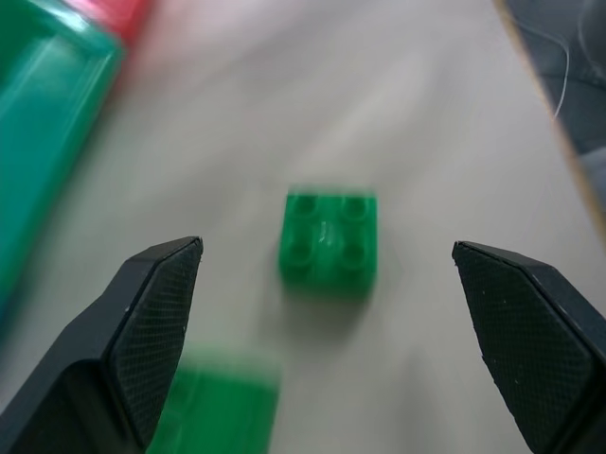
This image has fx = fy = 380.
Distance of the square block located at [328, 240] relative to the spot at [335, 129] in meters?

0.070 m

Please determine whether the square block located at [328, 240] is closer to the camera than the spot at [524, 269].

no

At what distance from the camera does the spot at [311, 195] appear in meters?

0.143 m

Along the viewing direction, how far away is the spot at [335, 129] in meters?

0.179 m

what depth is the spot at [195, 426] at
Answer in meters.

0.099 m

